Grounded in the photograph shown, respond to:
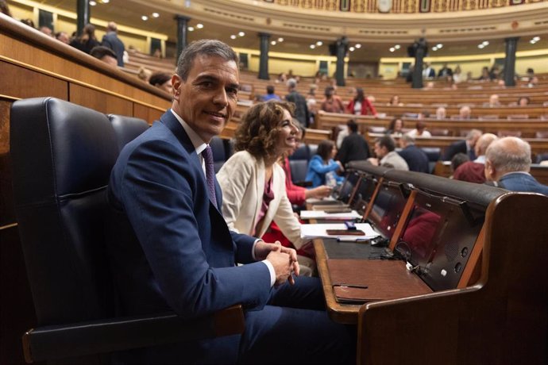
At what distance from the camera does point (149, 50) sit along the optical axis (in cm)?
1461

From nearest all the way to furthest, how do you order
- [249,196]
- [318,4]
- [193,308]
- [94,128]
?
[193,308] → [94,128] → [249,196] → [318,4]

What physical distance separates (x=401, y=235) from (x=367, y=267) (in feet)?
0.97

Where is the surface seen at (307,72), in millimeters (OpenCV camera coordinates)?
(1542, -5024, 17766)

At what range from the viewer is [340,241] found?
144 cm

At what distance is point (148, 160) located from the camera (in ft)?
2.53

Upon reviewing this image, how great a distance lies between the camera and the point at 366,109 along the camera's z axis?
24.4ft

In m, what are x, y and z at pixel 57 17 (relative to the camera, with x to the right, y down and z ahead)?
(-6.07, -4.62, 10.91)

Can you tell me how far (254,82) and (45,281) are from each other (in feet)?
38.5

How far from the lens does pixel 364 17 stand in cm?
1264

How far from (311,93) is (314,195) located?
8.28 meters

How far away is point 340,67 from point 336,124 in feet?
22.4

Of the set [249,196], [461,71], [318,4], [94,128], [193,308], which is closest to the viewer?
[193,308]

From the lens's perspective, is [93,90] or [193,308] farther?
[93,90]

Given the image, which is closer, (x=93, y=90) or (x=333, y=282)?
(x=333, y=282)

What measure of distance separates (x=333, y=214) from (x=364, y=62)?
54.0ft

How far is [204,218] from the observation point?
2.90 ft

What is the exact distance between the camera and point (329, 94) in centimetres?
751

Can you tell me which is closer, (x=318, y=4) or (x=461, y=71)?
(x=318, y=4)

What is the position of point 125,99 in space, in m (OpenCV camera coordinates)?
(-0.79, -0.44, 2.06)

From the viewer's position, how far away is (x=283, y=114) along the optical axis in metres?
1.77

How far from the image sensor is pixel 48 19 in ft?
34.4

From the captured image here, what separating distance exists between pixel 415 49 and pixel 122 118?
1328cm
